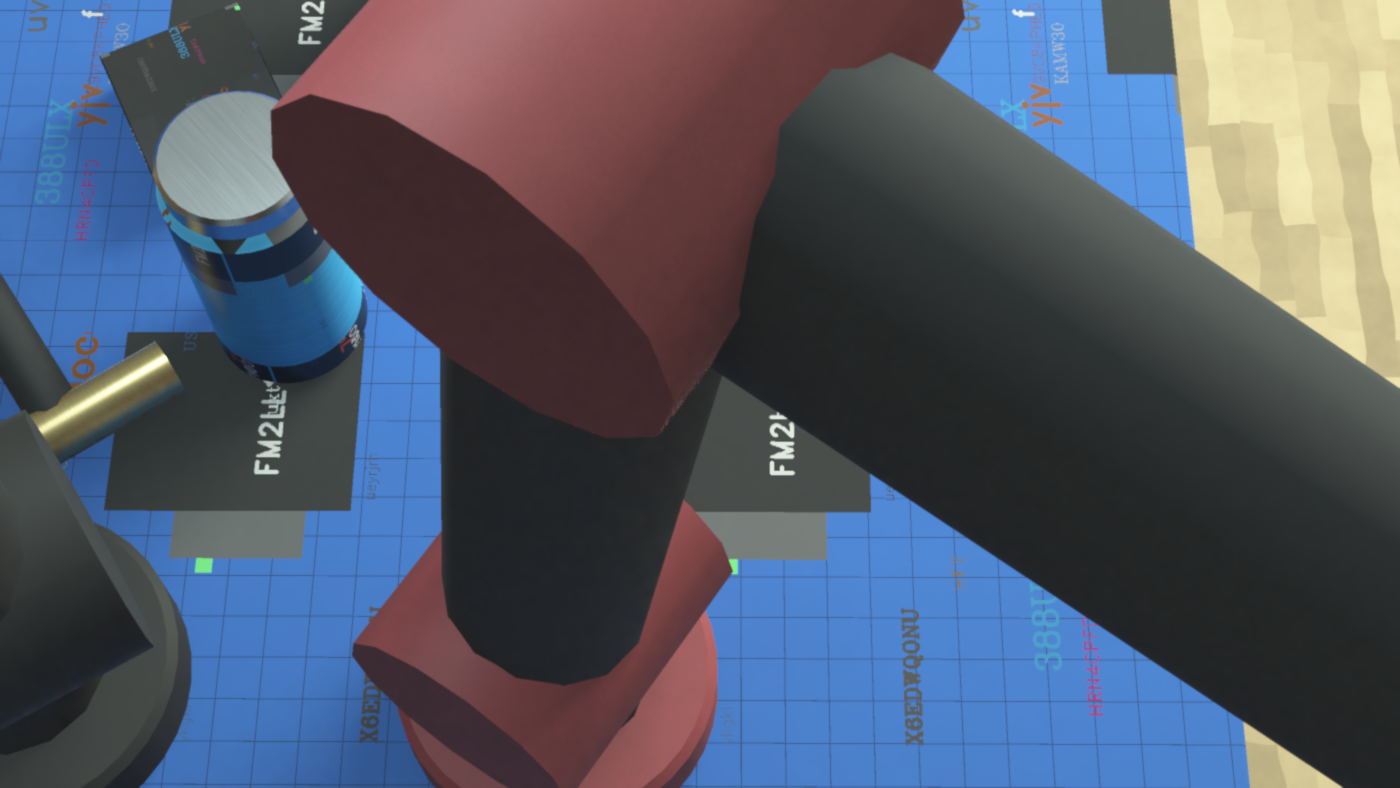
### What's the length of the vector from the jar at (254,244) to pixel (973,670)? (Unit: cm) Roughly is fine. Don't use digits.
thirty-six centimetres

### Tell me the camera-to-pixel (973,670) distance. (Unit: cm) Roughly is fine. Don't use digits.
ninety-eight centimetres

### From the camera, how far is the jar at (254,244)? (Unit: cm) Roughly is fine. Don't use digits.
ninety-two centimetres

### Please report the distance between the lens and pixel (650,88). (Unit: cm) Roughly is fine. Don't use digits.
forty-three centimetres

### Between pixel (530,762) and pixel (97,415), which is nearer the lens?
pixel (530,762)

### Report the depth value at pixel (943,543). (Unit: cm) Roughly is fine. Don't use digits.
one hundred centimetres

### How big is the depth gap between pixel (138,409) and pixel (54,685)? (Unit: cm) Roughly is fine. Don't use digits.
sixteen centimetres

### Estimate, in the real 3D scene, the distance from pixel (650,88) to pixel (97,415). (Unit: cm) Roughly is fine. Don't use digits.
sixty-four centimetres

